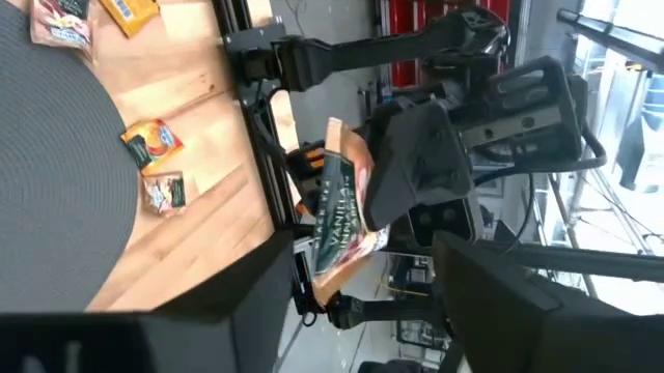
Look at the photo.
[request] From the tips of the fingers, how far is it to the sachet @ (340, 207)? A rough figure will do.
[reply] 3 cm.
